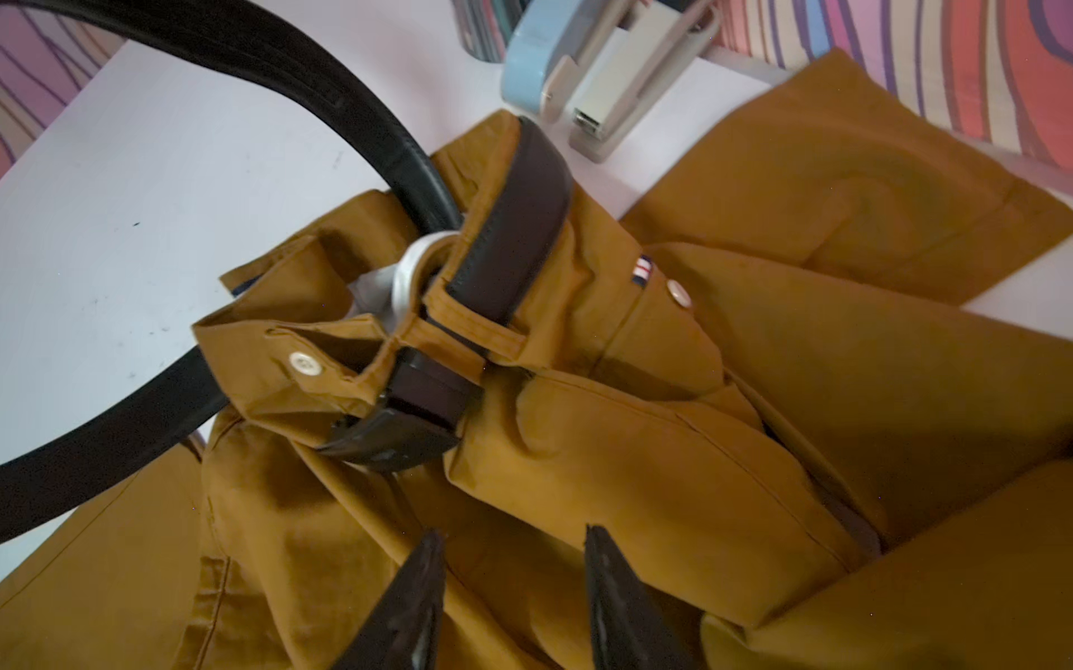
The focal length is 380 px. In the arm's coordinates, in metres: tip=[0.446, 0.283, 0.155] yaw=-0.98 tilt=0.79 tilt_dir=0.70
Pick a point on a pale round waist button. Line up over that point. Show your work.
Pale round waist button: at (303, 361)
Where the gripper would land: (540, 511)
Gap right in the image ~ -0.099 m
Gap up in the image ~ 0.058 m
Image right, in the arm's axes = (cos(yaw), sin(yaw)) = (cos(-0.98), sin(-0.98)) = (0.557, -0.830)
Image up, in the arm's axes = (-sin(yaw), cos(yaw)) = (0.830, 0.557)
Move = gap right * image right + gap up * image up = -0.099 * (0.557, -0.830) + 0.058 * (0.830, 0.557) = (-0.007, 0.114) m
Target = tip + move = (0.446, 0.283) + (-0.007, 0.114) = (0.439, 0.397) m
Distance to move = sqrt((-0.007)**2 + 0.114**2) = 0.114 m
Already lined up (within 0.02 m)? 0.114 >= 0.02, so no
